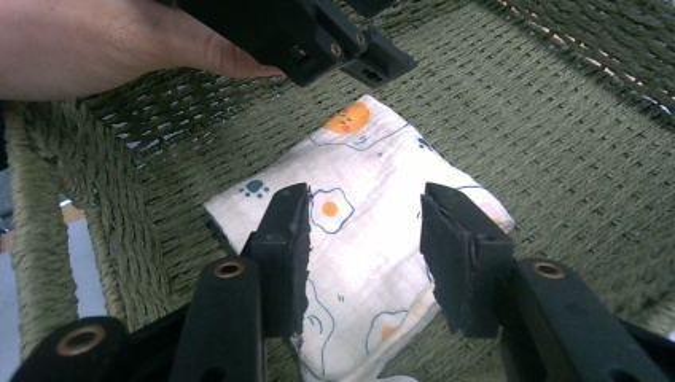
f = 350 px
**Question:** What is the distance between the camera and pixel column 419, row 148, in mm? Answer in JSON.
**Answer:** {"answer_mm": 226}

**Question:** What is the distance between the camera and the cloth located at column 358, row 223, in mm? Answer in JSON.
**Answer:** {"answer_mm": 209}

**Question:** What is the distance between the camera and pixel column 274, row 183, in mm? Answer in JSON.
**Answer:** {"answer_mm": 211}

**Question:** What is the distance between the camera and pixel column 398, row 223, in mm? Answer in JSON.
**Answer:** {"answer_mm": 207}

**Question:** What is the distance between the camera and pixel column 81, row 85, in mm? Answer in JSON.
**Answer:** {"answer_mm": 152}

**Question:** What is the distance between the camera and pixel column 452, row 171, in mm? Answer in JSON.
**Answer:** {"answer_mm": 218}

